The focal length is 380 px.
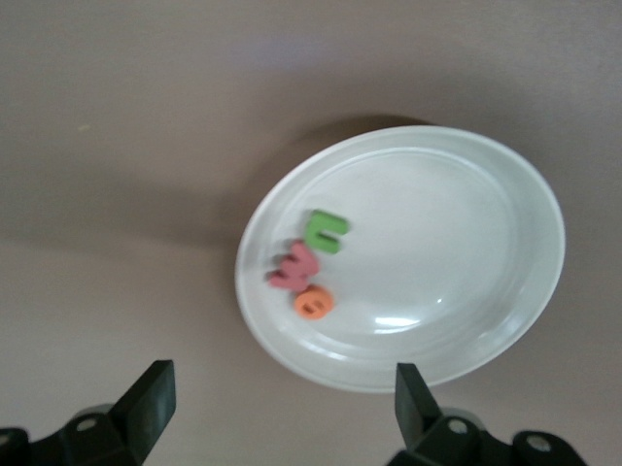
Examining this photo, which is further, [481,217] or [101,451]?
[481,217]

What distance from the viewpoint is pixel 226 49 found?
187mm

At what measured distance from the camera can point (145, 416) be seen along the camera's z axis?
0.123 m

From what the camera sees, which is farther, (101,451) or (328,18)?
(328,18)

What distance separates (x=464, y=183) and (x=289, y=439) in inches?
11.06

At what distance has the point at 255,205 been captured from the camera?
0.230m

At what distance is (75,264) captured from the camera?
0.250 meters

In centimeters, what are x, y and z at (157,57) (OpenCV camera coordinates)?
(-7.8, -8.9, 18.8)

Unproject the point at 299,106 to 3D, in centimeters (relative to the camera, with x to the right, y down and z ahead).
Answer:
(-0.7, -6.9, 20.1)

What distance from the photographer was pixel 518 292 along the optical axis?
0.807ft

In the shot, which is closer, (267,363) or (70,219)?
(70,219)

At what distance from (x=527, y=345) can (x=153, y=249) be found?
28.6 centimetres

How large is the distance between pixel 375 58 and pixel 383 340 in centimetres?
19.2

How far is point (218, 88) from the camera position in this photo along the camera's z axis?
0.196 meters

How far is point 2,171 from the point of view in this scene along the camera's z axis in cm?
21.6

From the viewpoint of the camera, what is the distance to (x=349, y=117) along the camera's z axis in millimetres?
204

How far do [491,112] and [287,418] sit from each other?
292mm
